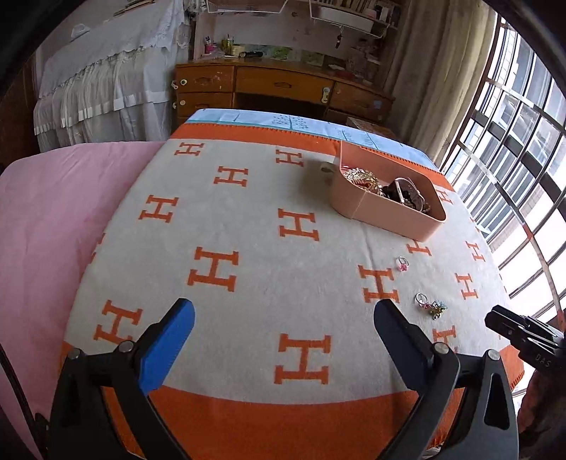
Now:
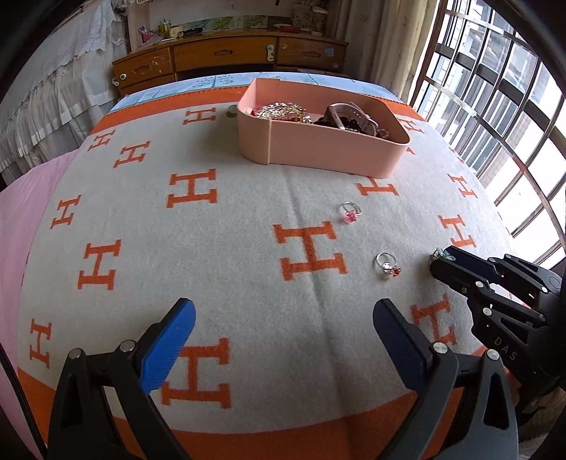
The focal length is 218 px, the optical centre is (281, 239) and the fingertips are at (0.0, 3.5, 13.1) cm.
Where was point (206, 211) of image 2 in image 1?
[312, 246]
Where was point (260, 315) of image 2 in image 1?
[351, 322]
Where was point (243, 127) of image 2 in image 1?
[338, 186]
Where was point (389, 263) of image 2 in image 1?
[422, 300]
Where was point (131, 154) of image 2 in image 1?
[231, 176]
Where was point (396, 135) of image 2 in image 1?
[436, 210]
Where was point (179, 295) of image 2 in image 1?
[297, 302]
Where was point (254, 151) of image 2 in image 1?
[343, 207]
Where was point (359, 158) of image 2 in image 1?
[410, 226]
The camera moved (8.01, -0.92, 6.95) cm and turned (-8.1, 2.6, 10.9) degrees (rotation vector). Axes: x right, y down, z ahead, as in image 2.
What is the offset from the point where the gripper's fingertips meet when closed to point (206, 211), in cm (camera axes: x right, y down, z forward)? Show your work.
Match in image 1: (312, 246)
Lens distortion: small
Corrected for the turn = (312, 246) rotated by (8.1, -2.6, -10.9) degrees = (300, 210)
Disparity in x = 300 - 206 = 94 px
Pixels from centre = 300 - 281 = 19 px
Depth = (focal length · move right - pixels from centre · move ahead) / disparity = (218 · 8.01 - 19 · 6.95) / 94 = (1746.18 - 132.05) / 94 = 1614.13 / 94 = 17.2 cm
Right of the camera ≈ -6.2 cm
Down from the camera ≈ -2.3 cm
From the fingertips = (right, down, depth) - fingertips = (-6.2, -2.3, 17.2) - (0.0, 3.5, 13.1) = (-6.2, -5.8, 4.1) cm
Between the fingers? no
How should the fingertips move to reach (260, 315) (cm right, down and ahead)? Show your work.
Match in image 1: (351, 322)
Lens distortion: too large to triangulate
Depth by eye ≈ 12.7 cm
Right of the camera ≈ -1.3 cm
Down from the camera ≈ 4.6 cm
From the fingertips = (right, down, depth) - fingertips = (-1.3, 4.6, 12.7) - (0.0, 3.5, 13.1) = (-1.3, 1.1, -0.4) cm
Between the fingers? maybe
